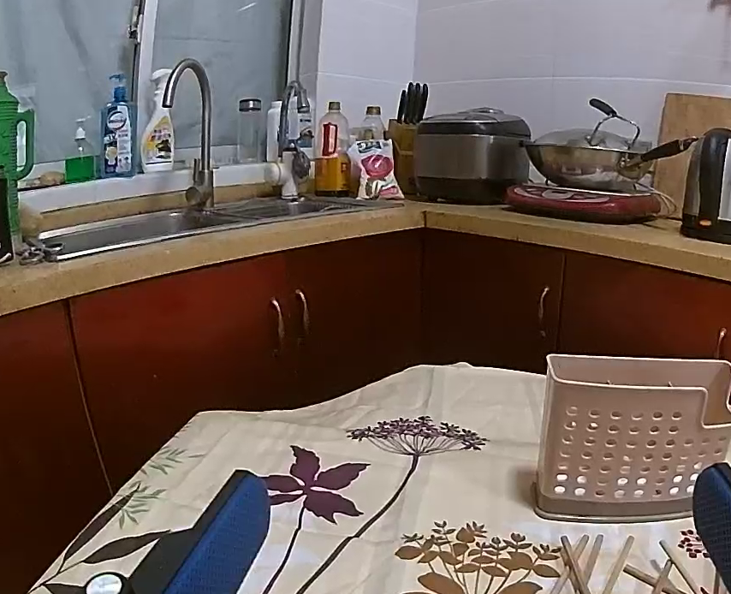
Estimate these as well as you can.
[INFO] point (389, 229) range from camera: 112.7 centimetres
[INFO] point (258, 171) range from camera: 149.2 centimetres
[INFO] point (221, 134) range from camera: 156.0 centimetres
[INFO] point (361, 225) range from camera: 106.1 centimetres
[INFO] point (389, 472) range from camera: 53.4 centimetres
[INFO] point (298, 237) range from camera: 95.5 centimetres
